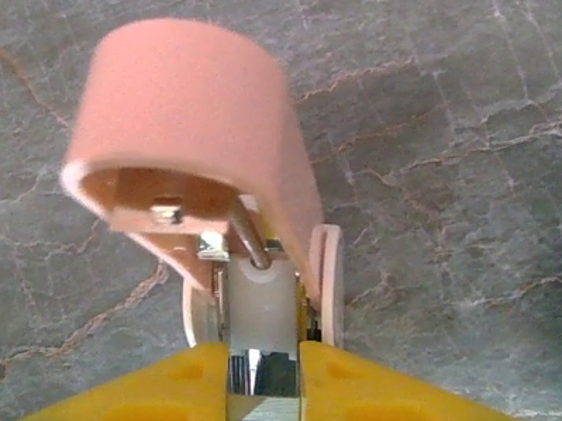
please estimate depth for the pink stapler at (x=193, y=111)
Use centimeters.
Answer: 5.1 cm
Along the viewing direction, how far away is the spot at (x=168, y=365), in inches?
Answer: 3.3 in
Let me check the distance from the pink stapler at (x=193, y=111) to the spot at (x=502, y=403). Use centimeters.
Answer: 10.0 cm
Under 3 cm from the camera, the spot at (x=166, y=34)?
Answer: No
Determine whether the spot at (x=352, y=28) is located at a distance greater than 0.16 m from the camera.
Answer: No
